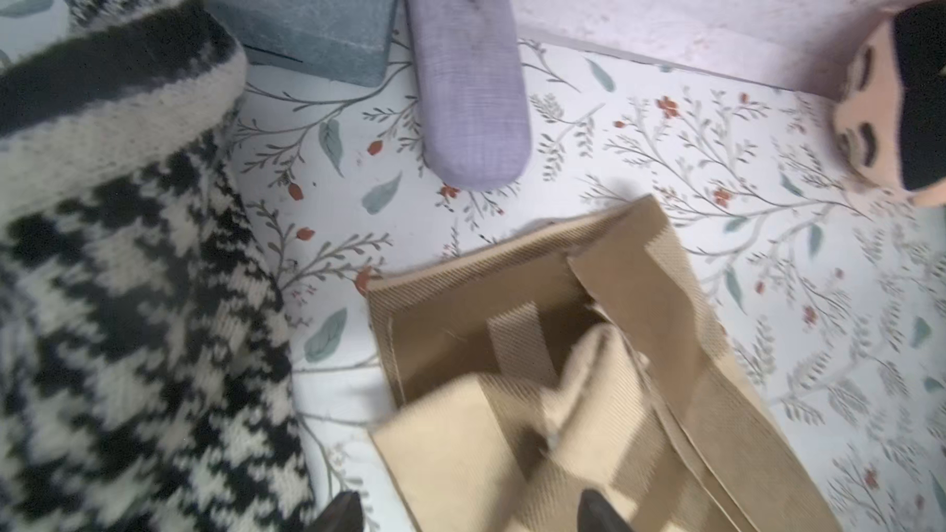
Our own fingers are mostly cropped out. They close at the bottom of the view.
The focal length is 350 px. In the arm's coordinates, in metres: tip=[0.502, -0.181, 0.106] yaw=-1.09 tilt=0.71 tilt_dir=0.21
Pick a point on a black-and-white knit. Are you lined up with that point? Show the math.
Black-and-white knit: pixel (136, 325)
Spot straight below the gripper: (440, 453)
Gap right in the image: about -0.103 m
Gap up in the image: about 0.048 m
Image right, in the arm's axes = (cos(yaw), sin(yaw)) = (cos(-1.09), sin(-1.09)) = (0.462, -0.887)
Image up, in the arm's axes = (-sin(yaw), cos(yaw)) = (0.887, 0.462)
Move = gap right * image right + gap up * image up = -0.103 * (0.462, -0.887) + 0.048 * (0.887, 0.462) = (-0.005, 0.114) m
Target = tip + move = (0.502, -0.181) + (-0.005, 0.114) = (0.497, -0.067) m
Length of the move = sqrt((-0.005)^2 + 0.114^2) = 0.114 m
Lined up (within 0.02 m)? 0.114 >= 0.02, so no
